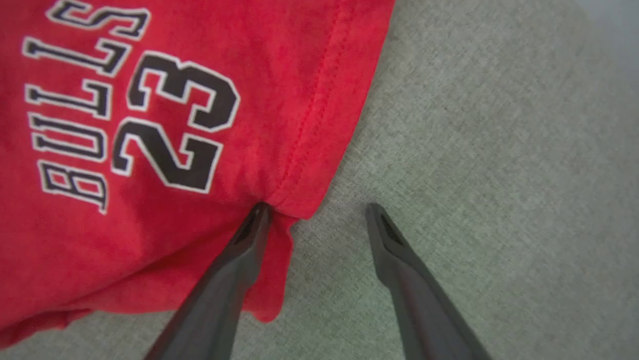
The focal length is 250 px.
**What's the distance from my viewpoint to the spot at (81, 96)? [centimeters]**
~7.5 centimeters

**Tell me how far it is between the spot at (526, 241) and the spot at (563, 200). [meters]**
~0.030 meters

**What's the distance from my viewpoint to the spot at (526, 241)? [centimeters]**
~12.4 centimeters

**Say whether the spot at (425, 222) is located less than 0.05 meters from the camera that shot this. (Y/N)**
N

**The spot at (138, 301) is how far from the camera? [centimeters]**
~9.1 centimeters

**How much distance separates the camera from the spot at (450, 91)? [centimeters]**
~10.8 centimeters

